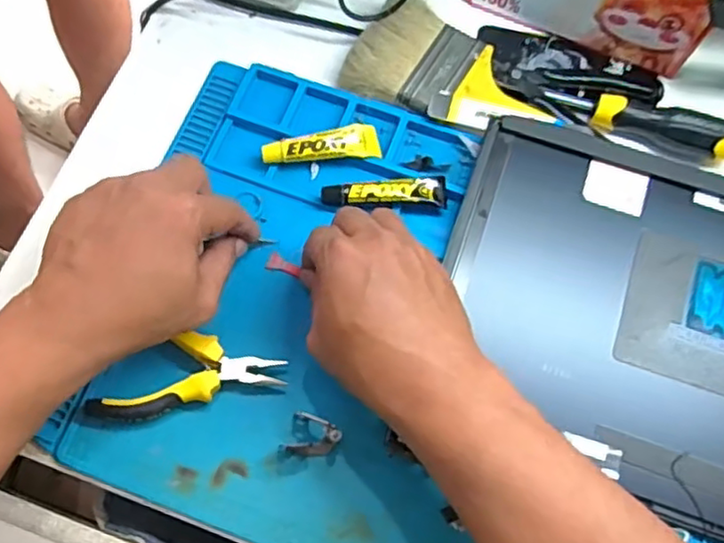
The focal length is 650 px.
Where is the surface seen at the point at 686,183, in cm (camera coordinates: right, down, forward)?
(22.2, -5.8, 49.0)

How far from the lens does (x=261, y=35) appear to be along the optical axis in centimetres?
53.6

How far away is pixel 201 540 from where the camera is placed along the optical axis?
1.356ft

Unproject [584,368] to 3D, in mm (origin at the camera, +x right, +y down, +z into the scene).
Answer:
(140, 64, 429)

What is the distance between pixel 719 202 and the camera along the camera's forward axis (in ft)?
1.599

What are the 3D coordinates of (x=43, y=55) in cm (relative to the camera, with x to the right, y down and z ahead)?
(-63.9, -42.4, 126.9)

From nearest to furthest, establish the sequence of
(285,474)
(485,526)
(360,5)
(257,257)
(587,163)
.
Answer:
(485,526)
(285,474)
(257,257)
(587,163)
(360,5)

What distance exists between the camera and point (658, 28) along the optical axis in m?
0.527

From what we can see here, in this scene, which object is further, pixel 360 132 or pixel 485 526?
pixel 360 132

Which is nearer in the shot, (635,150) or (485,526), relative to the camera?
(485,526)

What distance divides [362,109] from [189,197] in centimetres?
19.5

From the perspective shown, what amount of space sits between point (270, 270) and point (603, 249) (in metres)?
0.227

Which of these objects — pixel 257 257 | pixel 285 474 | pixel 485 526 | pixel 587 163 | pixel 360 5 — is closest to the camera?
pixel 485 526

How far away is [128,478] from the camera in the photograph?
36.7 centimetres

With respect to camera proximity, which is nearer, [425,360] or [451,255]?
[425,360]

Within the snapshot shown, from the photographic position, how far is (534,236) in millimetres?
463

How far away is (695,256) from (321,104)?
0.924ft

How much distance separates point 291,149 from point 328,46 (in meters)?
0.123

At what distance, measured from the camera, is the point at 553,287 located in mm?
452

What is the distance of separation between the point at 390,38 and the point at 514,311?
0.732 ft

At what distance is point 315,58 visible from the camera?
53.2 cm

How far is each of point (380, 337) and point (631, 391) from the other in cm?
18.9

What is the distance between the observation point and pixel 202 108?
486 mm
